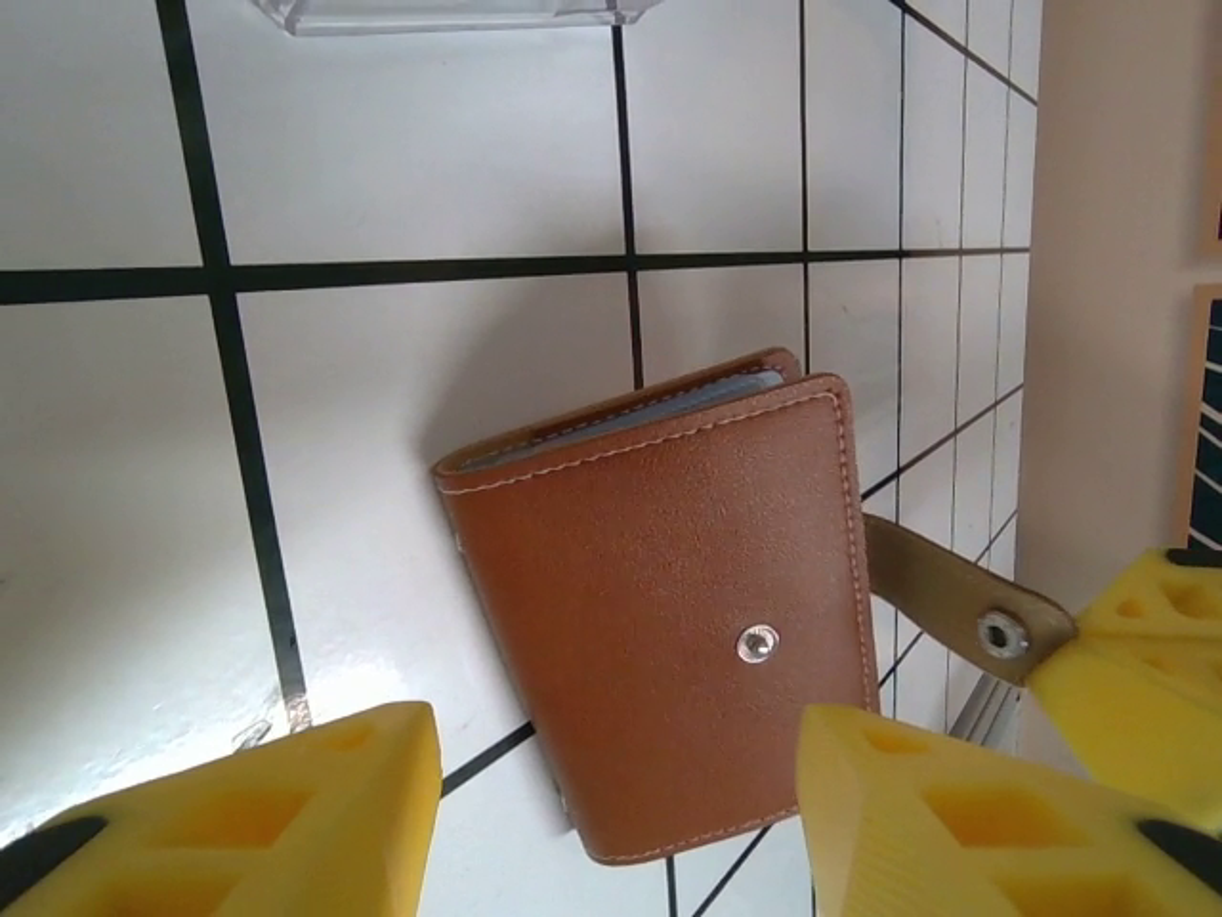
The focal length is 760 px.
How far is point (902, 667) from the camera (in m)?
0.390
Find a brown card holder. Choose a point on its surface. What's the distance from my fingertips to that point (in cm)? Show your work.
Where the fingertips would meet: at (618, 738), depth ≈ 9.4 cm
Brown card holder: at (663, 539), depth ≈ 14.2 cm
Forward = object depth - fingertip depth = 14.2 - 9.4 = 4.8 cm
Right of the fingertips ≈ 0.9 cm
Down from the fingertips ≈ -2.0 cm
Total distance = √(forward² + right² + down²) = √(4.8² + 0.9² + (-2.0)²) = 5.3 cm
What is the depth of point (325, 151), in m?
0.120
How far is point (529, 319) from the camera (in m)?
0.159
